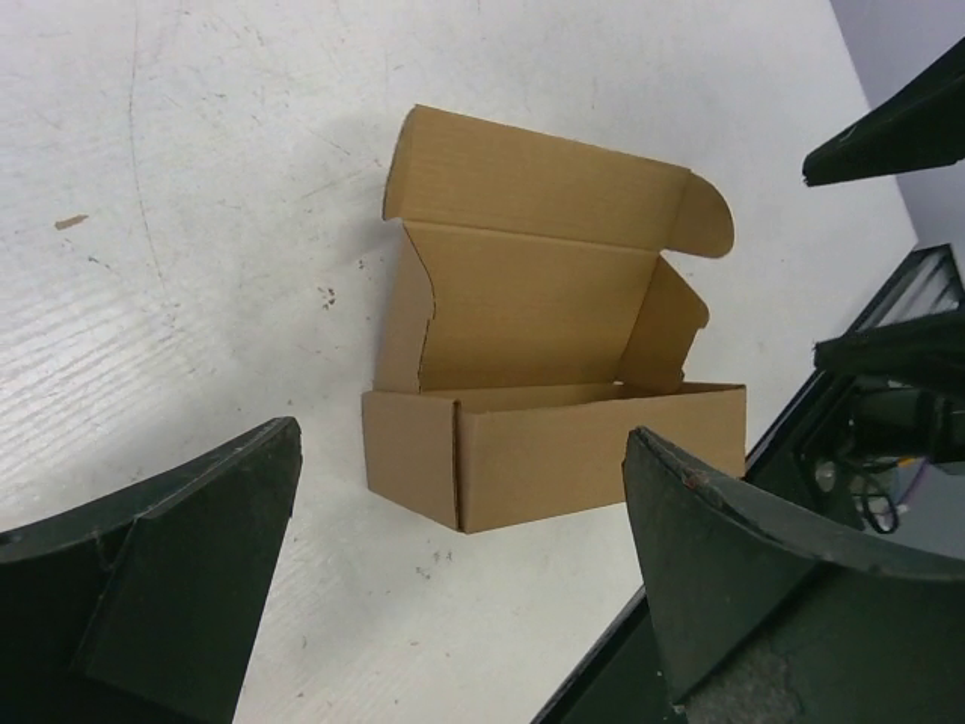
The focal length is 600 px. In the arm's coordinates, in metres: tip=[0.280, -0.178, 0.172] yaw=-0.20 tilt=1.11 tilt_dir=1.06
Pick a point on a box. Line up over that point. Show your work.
Box: at (540, 320)
Where the gripper would land: (296, 441)
Error right in the image ≈ 0.130 m
Error up in the image ≈ 0.070 m
Image right, in the arm's axes = (cos(yaw), sin(yaw)) = (cos(-0.20), sin(-0.20)) = (0.980, -0.199)
Image up, in the arm's axes = (-sin(yaw), cos(yaw)) = (0.199, 0.980)
Move = error right · image right + error up · image up = 0.130 · (0.980, -0.199) + 0.070 · (0.199, 0.980) = (0.141, 0.043) m
New position = tip + move = (0.280, -0.178) + (0.141, 0.043) = (0.421, -0.135) m
Length of the move = √(0.141² + 0.043²) = 0.147 m
Already lined up (within 0.02 m)? 0.147 ≥ 0.02, so no
